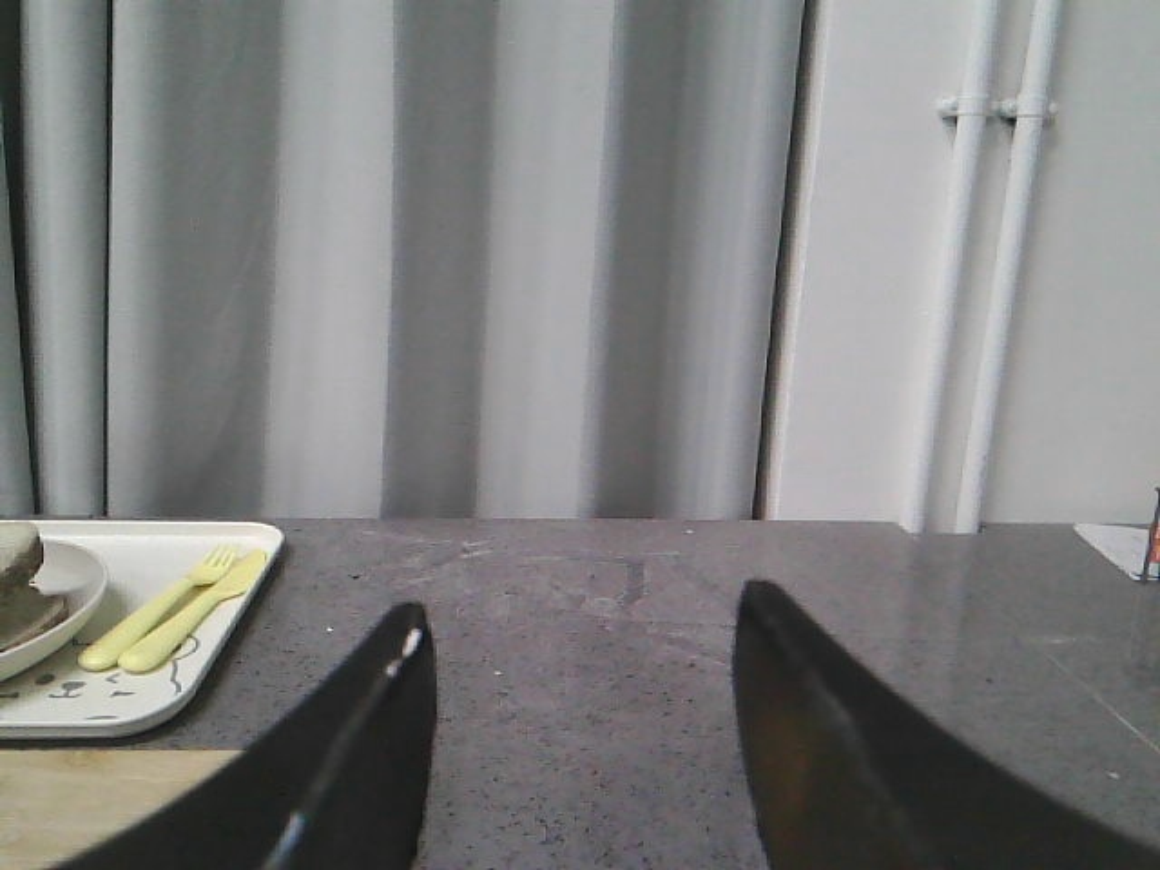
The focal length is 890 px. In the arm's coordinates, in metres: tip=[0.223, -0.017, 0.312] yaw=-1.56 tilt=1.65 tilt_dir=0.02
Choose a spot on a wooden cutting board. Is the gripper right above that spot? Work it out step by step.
Wooden cutting board: pixel (66, 798)
Going straight down, the gripper lands: below the picture
Gap right in the picture ≈ -0.220 m
Gap up in the picture ≈ 0.214 m
Picture right, in the arm's axes = (cos(yaw), sin(yaw)) = (cos(-1.56), sin(-1.56)) = (0.011, -1.000)
Picture up, in the arm's axes = (-sin(yaw), cos(yaw)) = (1.000, 0.011)
Move = gap right × picture right + gap up × picture up = -0.220 × (0.011, -1.000) + 0.214 × (1.000, 0.011) = (0.212, 0.222) m
Target = tip + move = (0.223, -0.017) + (0.212, 0.222) = (0.435, 0.205) m
Distance to move = √(0.212² + 0.222²) = 0.307 m
Lined up (within 0.02 m)? 0.307 ≥ 0.02, so no
